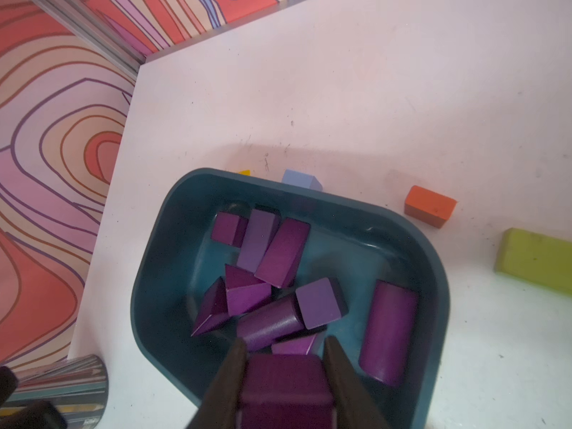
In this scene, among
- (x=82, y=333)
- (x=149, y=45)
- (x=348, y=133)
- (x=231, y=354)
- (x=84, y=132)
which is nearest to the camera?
(x=231, y=354)

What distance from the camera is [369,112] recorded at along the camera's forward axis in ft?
0.795

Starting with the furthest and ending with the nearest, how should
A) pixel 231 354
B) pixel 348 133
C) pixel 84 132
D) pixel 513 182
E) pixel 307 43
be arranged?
pixel 84 132
pixel 307 43
pixel 348 133
pixel 513 182
pixel 231 354

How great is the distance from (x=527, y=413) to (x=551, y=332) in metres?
0.050

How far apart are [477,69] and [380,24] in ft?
0.362

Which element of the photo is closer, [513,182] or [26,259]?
[513,182]

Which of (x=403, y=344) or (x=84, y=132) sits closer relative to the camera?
(x=403, y=344)

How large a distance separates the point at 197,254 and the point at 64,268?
0.303 m

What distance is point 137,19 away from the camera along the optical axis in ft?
1.355

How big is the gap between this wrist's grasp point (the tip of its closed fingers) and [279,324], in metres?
0.111

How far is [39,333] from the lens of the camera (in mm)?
381

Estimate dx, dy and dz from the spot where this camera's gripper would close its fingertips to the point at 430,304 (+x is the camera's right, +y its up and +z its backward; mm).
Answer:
(89, -1, -53)

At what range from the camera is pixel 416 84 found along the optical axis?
9.01 inches

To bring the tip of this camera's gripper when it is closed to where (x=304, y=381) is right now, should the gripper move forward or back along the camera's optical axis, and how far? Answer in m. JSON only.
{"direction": "back", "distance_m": 0.023}

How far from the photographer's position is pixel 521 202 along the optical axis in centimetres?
17.8

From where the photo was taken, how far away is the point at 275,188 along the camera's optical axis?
189 millimetres

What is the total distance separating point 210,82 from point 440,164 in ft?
1.053

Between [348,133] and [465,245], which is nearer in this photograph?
[465,245]

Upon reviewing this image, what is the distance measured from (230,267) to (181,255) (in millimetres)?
67

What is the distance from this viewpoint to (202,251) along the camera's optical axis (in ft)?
0.940

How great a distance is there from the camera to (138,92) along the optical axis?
0.436 m

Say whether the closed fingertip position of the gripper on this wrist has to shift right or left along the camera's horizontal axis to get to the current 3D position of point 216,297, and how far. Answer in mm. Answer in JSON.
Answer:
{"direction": "left", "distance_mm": 68}

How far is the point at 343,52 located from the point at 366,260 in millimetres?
218

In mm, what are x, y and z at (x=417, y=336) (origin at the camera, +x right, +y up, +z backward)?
(87, -76, -161)

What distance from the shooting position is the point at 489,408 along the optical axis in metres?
0.161

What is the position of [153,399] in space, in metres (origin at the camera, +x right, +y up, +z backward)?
(-0.154, -0.200, -0.277)

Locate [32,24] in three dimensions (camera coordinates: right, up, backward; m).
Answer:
(-0.391, 0.274, -0.365)
